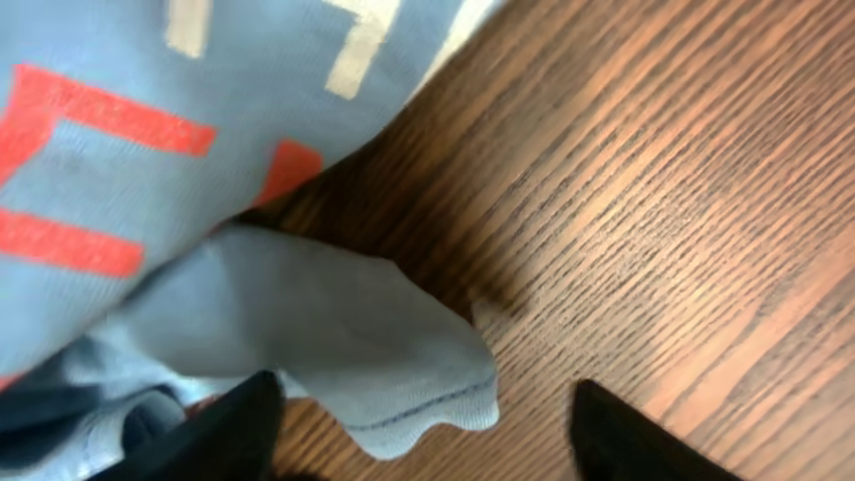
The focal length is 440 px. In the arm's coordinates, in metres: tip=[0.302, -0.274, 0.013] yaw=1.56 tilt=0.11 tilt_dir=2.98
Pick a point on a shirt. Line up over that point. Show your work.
Shirt: at (400, 368)
Spot straight below the gripper: (424, 389)
Offset right in the picture: about -0.006 m
Offset up in the picture: about 0.005 m
Picture right, in the arm's axes = (cos(yaw), sin(yaw)) = (cos(1.56), sin(1.56)) = (0.011, 1.000)
Picture up, in the arm's axes = (-sin(yaw), cos(yaw)) = (-1.000, 0.011)
Move = offset right * picture right + offset up * picture up = -0.006 * (0.011, 1.000) + 0.005 * (-1.000, 0.011) = (-0.005, -0.006) m
Target = tip + move = (0.302, -0.274) + (-0.005, -0.006) = (0.297, -0.280) m
Length of the move = sqrt((-0.005)^2 + (-0.006)^2) = 0.008 m
Already lined up (within 0.02 m)? 0.008 < 0.02, so yes
